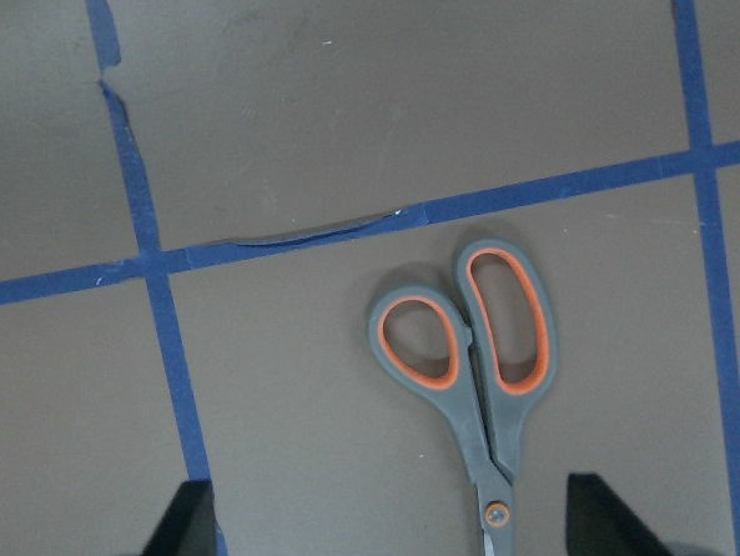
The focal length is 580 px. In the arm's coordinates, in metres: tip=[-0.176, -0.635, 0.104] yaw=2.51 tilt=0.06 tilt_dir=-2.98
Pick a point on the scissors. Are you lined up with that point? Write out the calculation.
Scissors: pixel (488, 445)
Where the gripper would land: (363, 396)
Offset right in the picture ~ 0.054 m
Offset up in the picture ~ -0.021 m
Picture right, in the arm's axes = (cos(yaw), sin(yaw)) = (cos(2.51), sin(2.51)) = (-0.807, 0.590)
Picture up, in the arm's axes = (-sin(yaw), cos(yaw)) = (-0.590, -0.807)
Move = offset right * picture right + offset up * picture up = 0.054 * (-0.807, 0.590) + (-0.021) * (-0.590, -0.807) = (-0.031, 0.049) m
New position = tip + move = (-0.176, -0.635) + (-0.031, 0.049) = (-0.207, -0.586) m
Length of the move = sqrt((-0.031)**2 + 0.049**2) = 0.058 m
Lined up (within 0.02 m)? 0.058 >= 0.02, so no
